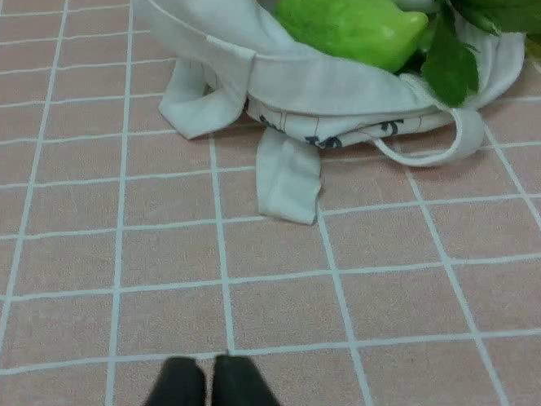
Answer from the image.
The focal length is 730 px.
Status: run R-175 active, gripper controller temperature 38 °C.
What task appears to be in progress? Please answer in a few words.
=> Possibly reaching towards a bag of produce
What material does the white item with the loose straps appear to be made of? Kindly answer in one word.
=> Fabric
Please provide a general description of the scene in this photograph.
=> A white bag with straps or handles lies at the top of the view, holding a bright green object and some dark green leaves. It rests on a pinkish surface marked with a grid of pale lines. Two dark gripper fingertips are visible at the bottom edge.
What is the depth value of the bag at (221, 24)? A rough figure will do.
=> 32 cm
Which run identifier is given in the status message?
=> The run identifier given is R-175.
